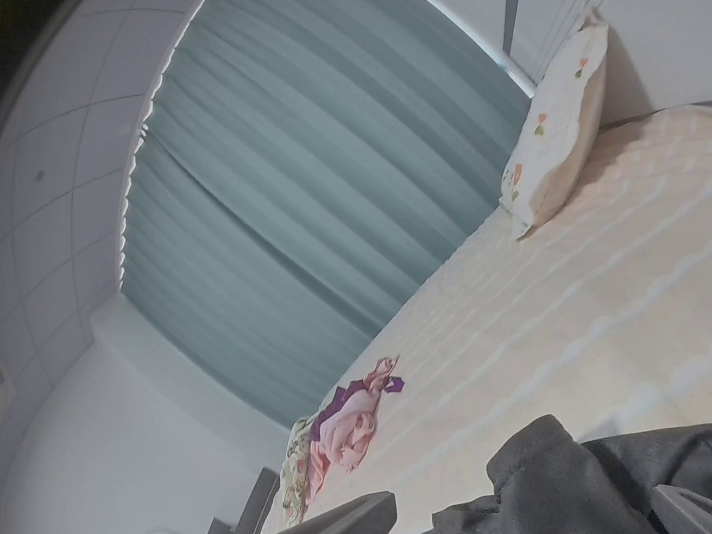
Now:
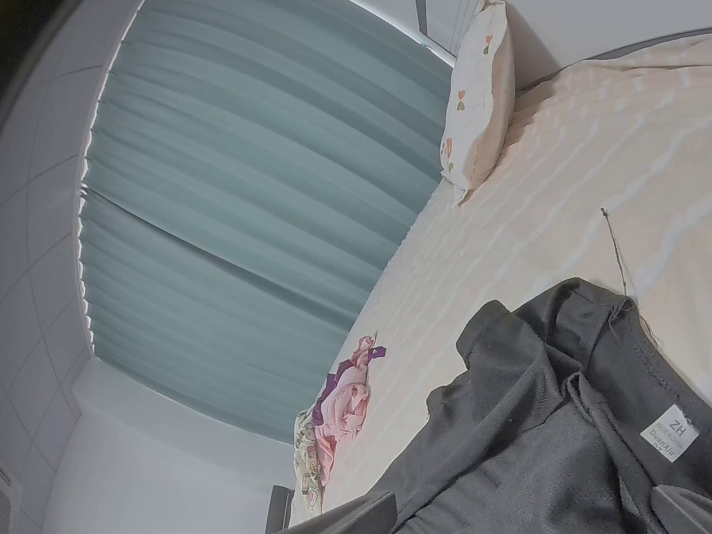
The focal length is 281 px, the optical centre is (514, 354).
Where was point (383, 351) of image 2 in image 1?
[400, 385]
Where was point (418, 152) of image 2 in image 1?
[478, 174]
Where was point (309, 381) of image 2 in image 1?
[322, 373]
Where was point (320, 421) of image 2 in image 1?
[317, 438]
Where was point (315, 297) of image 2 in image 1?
[346, 296]
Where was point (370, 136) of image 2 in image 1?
[434, 148]
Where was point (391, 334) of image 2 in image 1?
[413, 368]
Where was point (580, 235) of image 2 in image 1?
[707, 339]
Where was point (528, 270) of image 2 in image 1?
[617, 365]
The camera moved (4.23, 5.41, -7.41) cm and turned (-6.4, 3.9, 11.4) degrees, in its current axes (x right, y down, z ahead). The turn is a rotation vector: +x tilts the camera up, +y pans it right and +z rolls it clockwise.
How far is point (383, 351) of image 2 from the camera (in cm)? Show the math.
In image 1: (400, 385)
Lens distortion: too large to triangulate
Depth: about 57.0 cm
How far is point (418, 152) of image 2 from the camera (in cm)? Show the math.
In image 1: (478, 174)
Lens distortion: too large to triangulate
Depth: about 121.7 cm
